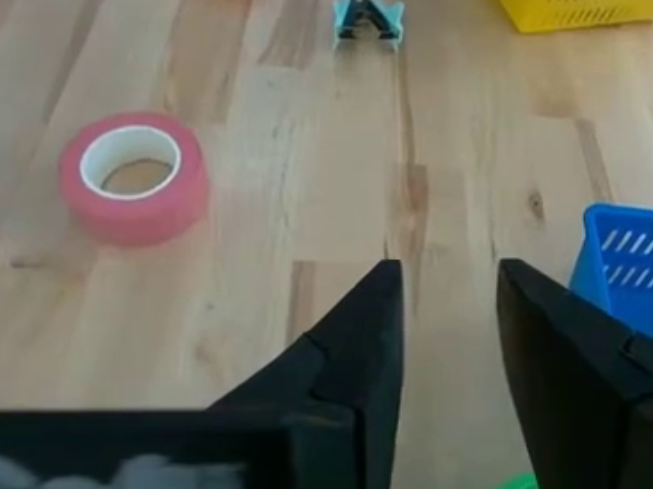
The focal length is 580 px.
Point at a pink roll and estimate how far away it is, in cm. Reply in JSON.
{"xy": [128, 219], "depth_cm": 24.9}
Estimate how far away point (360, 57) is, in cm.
36.1
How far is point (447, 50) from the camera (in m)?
0.38
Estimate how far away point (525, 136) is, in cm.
34.6
